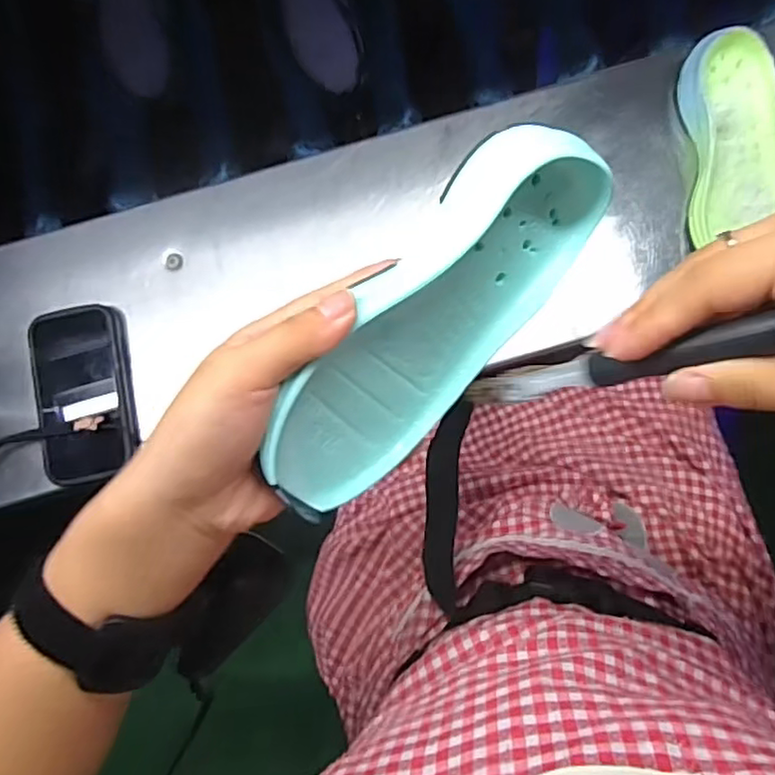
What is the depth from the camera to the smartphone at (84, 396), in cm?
57.3
